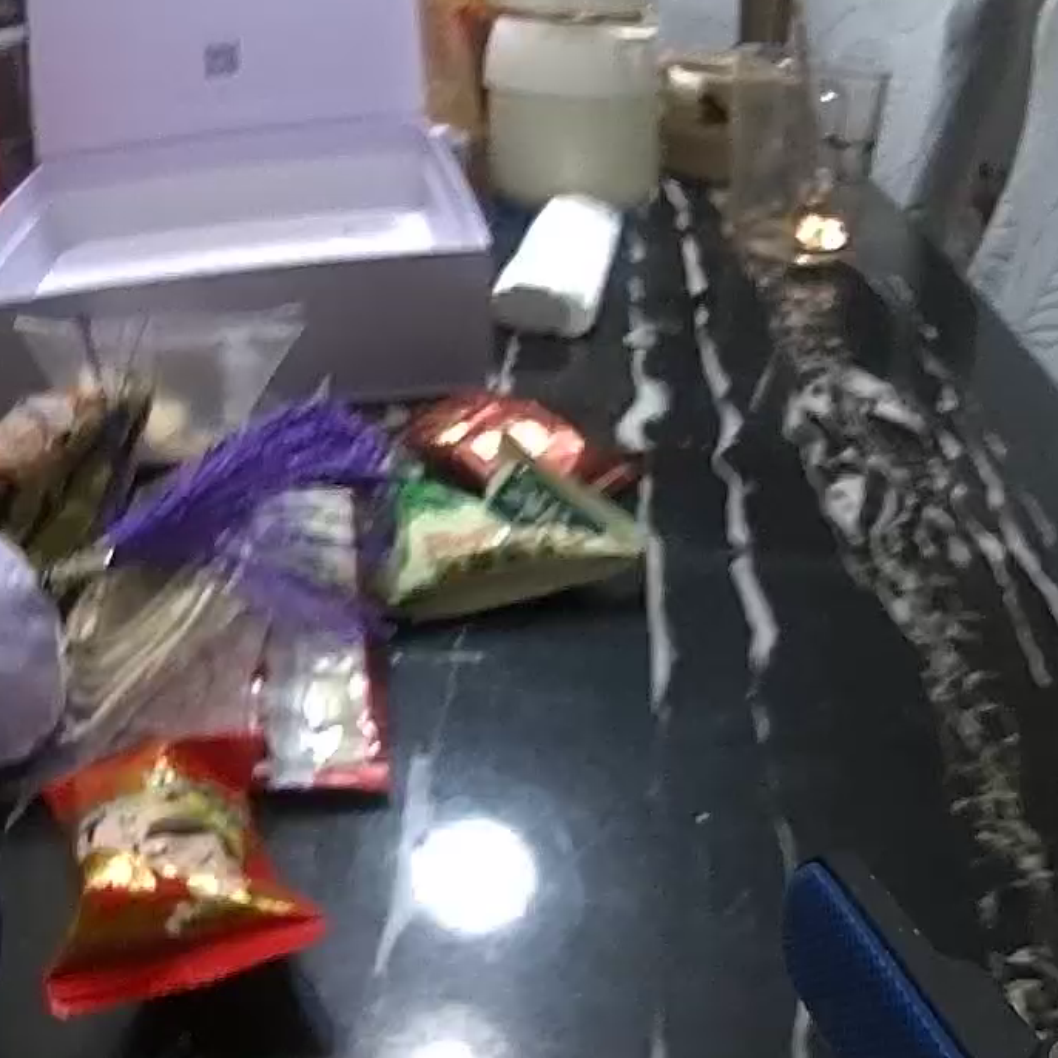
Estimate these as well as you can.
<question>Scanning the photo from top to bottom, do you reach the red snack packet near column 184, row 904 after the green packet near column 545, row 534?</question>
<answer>Yes</answer>
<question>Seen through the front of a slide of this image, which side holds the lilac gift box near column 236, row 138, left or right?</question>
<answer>Left</answer>
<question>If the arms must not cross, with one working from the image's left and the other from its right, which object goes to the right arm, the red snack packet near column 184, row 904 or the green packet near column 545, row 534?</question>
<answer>The green packet</answer>
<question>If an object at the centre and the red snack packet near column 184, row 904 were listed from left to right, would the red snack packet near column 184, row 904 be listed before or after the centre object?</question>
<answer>Before</answer>
